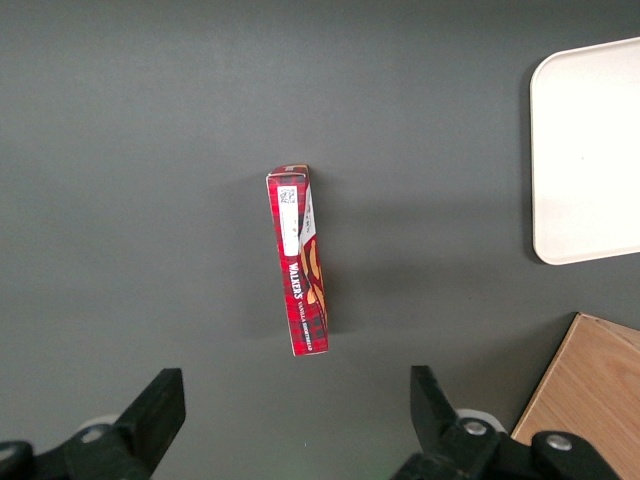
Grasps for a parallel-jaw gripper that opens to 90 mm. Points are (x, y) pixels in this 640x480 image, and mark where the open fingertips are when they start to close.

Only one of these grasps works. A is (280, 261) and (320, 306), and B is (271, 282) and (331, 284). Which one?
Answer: B

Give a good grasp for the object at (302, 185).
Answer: [[268, 278], [326, 268]]

